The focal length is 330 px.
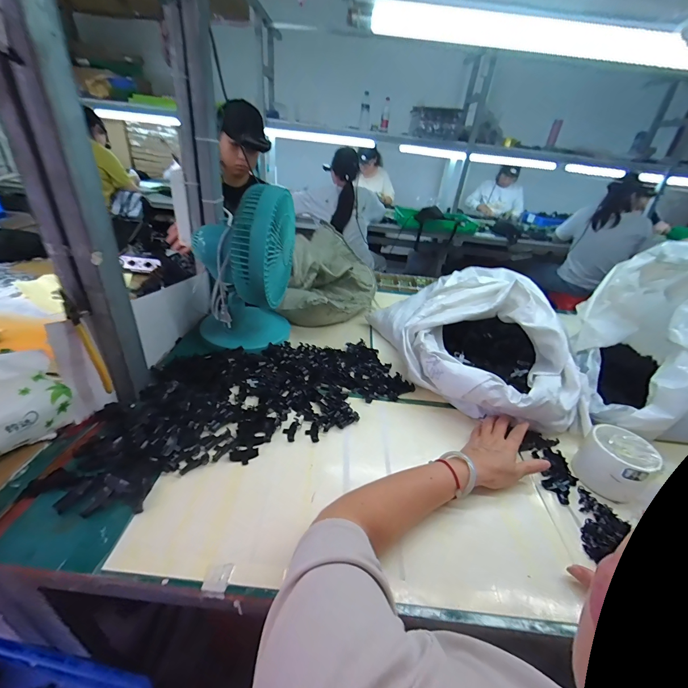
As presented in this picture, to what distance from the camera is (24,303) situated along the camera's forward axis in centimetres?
81.7

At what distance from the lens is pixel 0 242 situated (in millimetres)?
1062

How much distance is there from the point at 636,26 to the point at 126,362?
1044mm

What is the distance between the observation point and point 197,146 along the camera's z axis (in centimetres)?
69.7

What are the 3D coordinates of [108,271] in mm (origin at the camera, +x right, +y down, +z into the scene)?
(-320, -99, 449)

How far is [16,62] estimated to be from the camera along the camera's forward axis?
0.33 m

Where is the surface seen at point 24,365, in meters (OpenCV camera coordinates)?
(-0.442, 0.030, 0.457)

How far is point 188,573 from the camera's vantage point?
1.152 ft

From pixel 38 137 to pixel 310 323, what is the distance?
55.6 cm

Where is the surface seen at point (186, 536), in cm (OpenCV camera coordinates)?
(-18.3, 22.3, 38.3)

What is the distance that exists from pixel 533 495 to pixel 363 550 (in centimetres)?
32.3

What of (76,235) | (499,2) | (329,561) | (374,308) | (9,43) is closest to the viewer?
(329,561)

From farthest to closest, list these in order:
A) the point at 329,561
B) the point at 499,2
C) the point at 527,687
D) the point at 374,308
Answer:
the point at 374,308 → the point at 499,2 → the point at 329,561 → the point at 527,687

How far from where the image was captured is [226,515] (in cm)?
40.7

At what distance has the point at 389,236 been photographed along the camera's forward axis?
9.239 ft

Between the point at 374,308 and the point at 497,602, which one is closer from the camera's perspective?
the point at 497,602

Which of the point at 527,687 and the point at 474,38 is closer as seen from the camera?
the point at 527,687

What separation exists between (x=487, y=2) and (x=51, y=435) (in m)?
1.01

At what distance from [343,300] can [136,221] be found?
24.14 inches

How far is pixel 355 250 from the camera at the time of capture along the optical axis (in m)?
2.29

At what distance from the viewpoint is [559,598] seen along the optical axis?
14.26 inches

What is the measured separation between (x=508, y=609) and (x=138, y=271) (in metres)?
1.15
